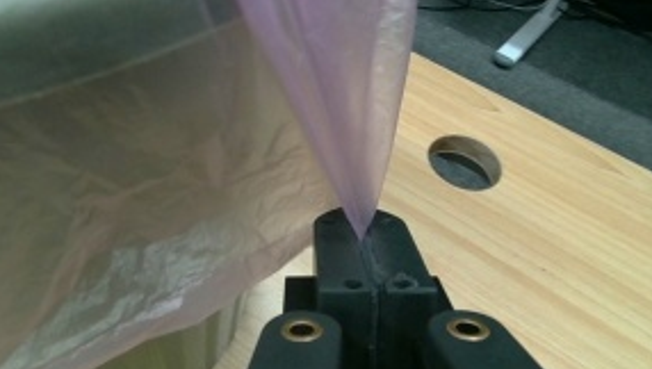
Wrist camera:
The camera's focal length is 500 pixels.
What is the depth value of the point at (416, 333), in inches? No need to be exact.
about 3in
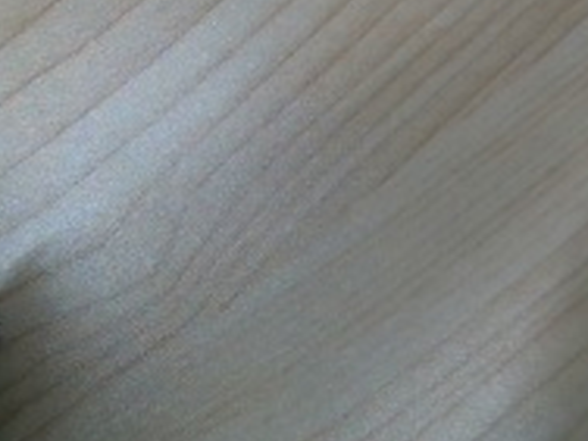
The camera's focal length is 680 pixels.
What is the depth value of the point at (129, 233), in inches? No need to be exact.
about 4in
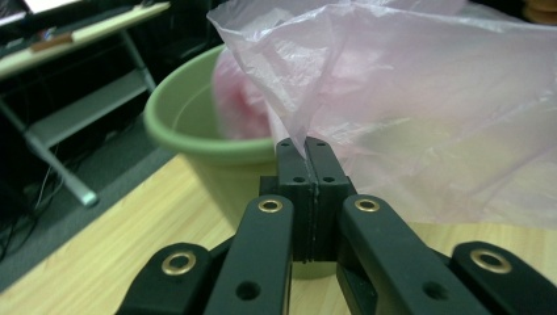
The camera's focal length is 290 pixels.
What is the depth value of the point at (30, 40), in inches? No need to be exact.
about 52in
